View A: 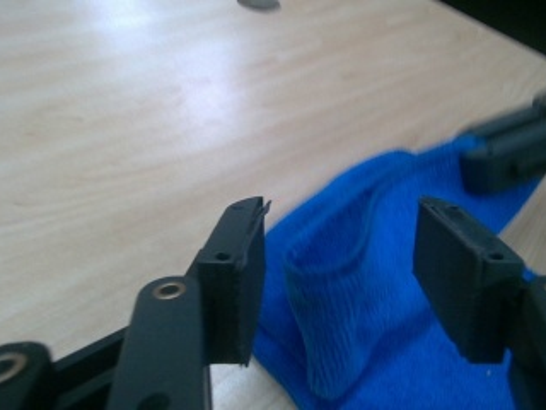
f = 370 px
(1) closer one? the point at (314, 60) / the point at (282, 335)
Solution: the point at (282, 335)
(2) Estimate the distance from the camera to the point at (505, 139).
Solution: 0.149 m
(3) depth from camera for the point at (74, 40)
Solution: 0.314 m
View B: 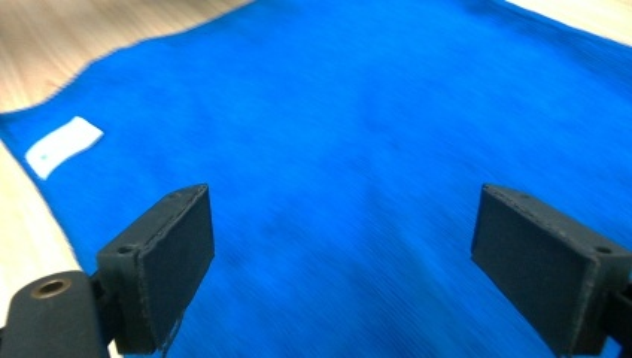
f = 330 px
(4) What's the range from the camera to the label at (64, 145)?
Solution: 0.171 m
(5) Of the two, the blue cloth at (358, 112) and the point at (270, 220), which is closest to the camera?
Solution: the point at (270, 220)
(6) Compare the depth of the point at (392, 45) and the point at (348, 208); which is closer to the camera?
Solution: the point at (348, 208)
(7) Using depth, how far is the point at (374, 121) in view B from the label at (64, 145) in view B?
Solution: 0.165 m
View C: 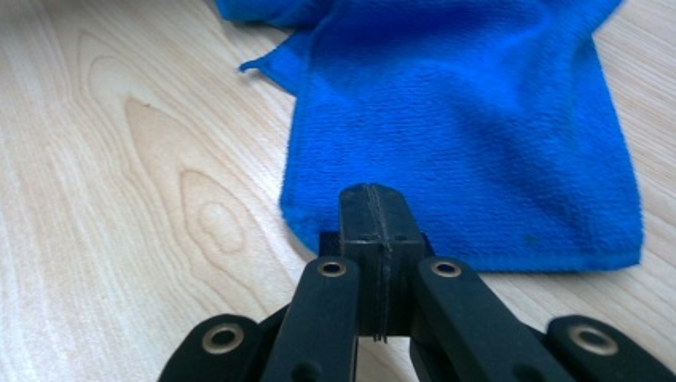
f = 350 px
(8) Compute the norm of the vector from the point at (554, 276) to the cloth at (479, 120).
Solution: 0.060 m
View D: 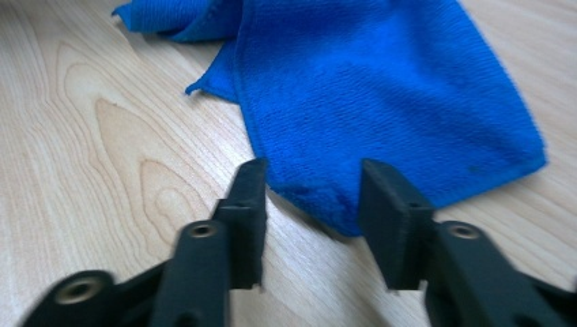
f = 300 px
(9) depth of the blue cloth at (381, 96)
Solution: 0.150 m
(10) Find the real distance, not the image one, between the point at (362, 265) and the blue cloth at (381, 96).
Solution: 0.084 m
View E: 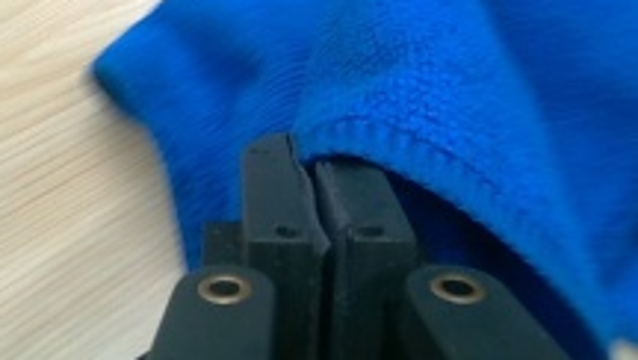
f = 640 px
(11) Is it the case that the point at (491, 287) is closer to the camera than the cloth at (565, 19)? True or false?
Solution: true
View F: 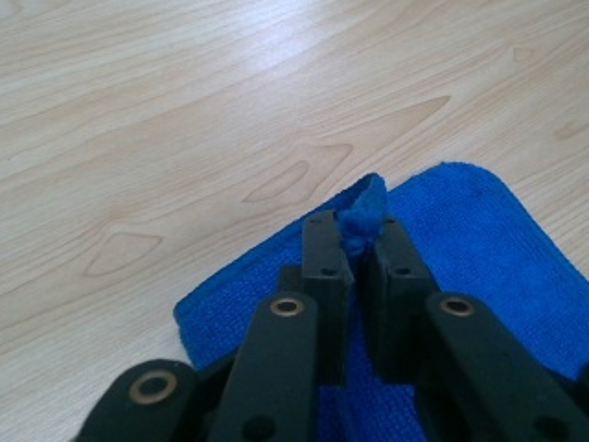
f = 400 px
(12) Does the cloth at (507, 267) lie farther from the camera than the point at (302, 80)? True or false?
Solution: false
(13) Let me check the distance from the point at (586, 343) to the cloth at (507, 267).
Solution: 0.039 m
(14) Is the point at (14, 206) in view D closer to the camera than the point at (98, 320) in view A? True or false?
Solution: true
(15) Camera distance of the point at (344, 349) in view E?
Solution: 0.081 m
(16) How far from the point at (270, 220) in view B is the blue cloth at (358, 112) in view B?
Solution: 0.076 m
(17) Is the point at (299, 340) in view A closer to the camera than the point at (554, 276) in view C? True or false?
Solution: false
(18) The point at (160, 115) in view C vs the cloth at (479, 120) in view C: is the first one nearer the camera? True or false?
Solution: false
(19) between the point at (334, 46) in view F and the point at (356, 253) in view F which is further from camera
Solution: the point at (334, 46) in view F
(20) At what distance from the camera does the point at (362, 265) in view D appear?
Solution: 0.111 m
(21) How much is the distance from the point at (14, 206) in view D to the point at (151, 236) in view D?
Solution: 0.067 m
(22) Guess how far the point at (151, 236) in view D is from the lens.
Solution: 0.119 m
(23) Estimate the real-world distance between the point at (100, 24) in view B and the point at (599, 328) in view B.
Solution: 0.308 m
